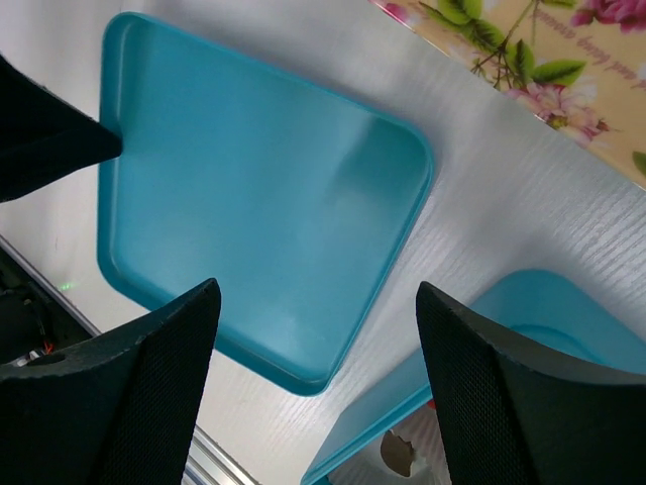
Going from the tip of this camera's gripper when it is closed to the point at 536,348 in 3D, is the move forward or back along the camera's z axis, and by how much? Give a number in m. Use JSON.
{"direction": "back", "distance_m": 0.063}

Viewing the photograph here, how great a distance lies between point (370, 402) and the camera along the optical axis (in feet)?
0.723

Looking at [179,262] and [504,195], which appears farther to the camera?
[179,262]

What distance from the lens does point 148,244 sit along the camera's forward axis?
28.9 centimetres

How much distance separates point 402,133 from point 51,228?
12.88 inches

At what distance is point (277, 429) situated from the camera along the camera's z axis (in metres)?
0.299

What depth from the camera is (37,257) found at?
1.240 ft

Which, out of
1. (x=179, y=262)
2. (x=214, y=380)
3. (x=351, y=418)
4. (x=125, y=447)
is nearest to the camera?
(x=125, y=447)

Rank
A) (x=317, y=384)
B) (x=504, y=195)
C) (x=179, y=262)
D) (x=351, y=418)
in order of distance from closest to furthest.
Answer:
(x=504, y=195) → (x=351, y=418) → (x=317, y=384) → (x=179, y=262)

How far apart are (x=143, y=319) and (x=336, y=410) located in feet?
0.636

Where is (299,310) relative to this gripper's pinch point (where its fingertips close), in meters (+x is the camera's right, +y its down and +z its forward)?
(-0.013, 0.025, 0.101)

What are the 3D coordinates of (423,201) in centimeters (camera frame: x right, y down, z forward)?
(4.8, -2.0, 19.3)

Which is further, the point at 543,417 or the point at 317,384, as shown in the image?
the point at 317,384

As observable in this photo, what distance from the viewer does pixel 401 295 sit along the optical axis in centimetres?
21.5

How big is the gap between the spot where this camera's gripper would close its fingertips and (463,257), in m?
0.084

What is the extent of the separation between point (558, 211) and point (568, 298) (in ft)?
0.122

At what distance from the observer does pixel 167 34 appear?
219mm

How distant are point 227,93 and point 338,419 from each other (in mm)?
212

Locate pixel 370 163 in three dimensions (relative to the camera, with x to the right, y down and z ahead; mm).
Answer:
(23, -39, 198)

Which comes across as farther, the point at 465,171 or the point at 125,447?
the point at 465,171

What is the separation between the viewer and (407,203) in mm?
196

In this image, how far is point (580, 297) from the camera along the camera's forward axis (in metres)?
0.166

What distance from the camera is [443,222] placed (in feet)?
0.630

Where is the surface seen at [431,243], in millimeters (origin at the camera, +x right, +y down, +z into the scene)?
(54, 1, 198)

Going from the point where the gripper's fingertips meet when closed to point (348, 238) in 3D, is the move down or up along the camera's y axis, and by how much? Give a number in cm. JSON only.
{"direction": "up", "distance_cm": 2.0}

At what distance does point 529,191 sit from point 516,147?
2.0cm

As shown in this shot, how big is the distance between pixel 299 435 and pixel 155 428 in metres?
0.222
